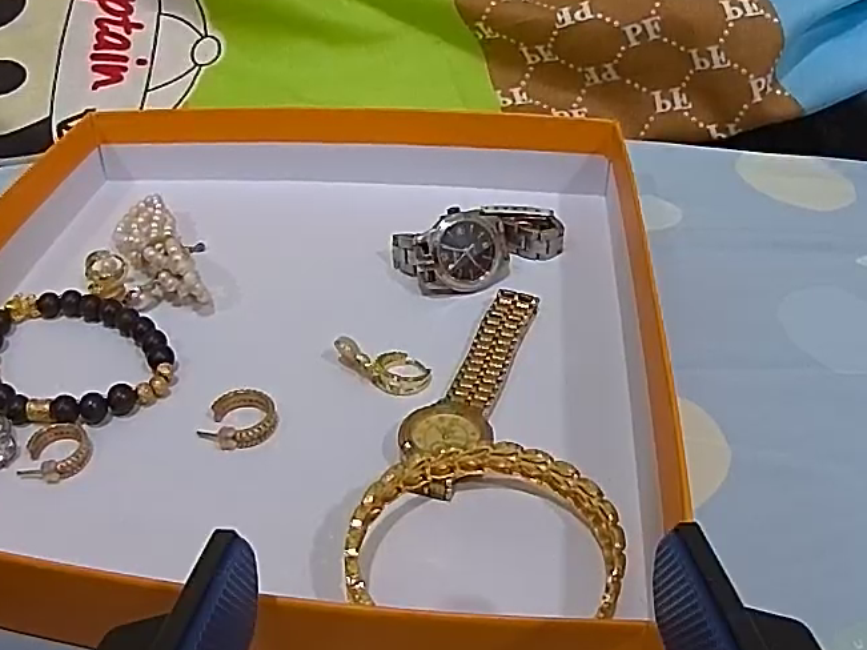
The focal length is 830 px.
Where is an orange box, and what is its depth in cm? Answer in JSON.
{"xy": [298, 201], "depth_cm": 29.6}
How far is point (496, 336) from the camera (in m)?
0.230
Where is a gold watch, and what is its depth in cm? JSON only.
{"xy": [446, 424], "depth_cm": 20.1}
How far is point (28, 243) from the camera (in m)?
0.261
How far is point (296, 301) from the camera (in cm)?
25.0
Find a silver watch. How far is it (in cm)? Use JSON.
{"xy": [468, 249], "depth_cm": 25.0}
